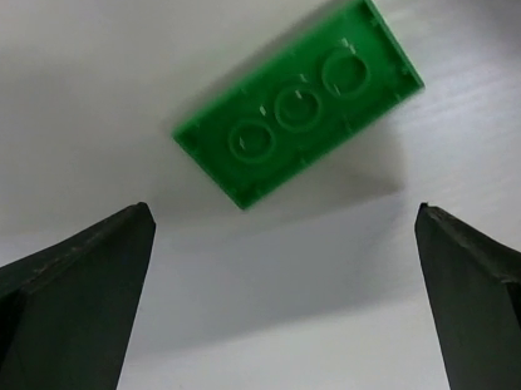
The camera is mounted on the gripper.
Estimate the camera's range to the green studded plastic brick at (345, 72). 0.138 m
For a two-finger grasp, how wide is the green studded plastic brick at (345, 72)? 0.031 m
